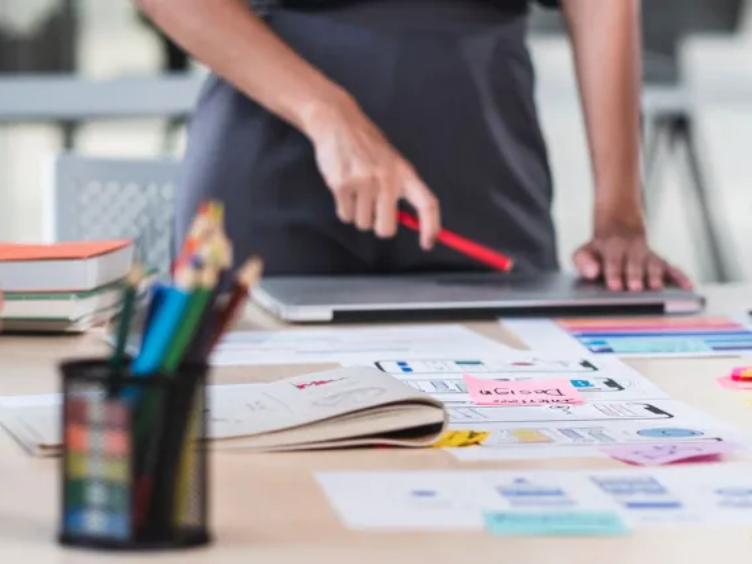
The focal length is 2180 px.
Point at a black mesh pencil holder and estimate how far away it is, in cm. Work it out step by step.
Position in the image: (133, 458)
Edge pixels: (126, 374), (141, 550)
Apparent size = √((141 - 126)² + (550 - 374)²) = 177 px
Actual size ≈ 9.1 cm
Depth = focal length × actual size / apparent size = 2180 × 9.1 / 177 = 112.1 cm
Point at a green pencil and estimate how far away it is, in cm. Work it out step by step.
Position in the image: (126, 317)
Edge pixels: (114, 371), (137, 264)
Apparent size = √((137 - 114)² + (371 - 264)²) = 109 px
Actual size ≈ 5.6 cm
Depth = focal length × actual size / apparent size = 2180 × 5.6 / 109 = 112.0 cm
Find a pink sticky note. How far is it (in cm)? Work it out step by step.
Position in the image: (669, 452)
Edge pixels: (601, 450), (738, 449)
Apparent size = √((738 - 601)² + (450 - 449)²) = 137 px
Actual size ≈ 8.2 cm
Depth = focal length × actual size / apparent size = 2180 × 8.2 / 137 = 130.5 cm
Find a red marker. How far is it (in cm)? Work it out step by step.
Position in the image: (462, 245)
Edge pixels: (397, 216), (511, 266)
Apparent size = √((511 - 397)² + (266 - 216)²) = 124 px
Actual size ≈ 10.8 cm
Depth = focal length × actual size / apparent size = 2180 × 10.8 / 124 = 189.9 cm
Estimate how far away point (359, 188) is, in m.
1.827
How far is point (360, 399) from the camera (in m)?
1.341
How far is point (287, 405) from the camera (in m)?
1.357
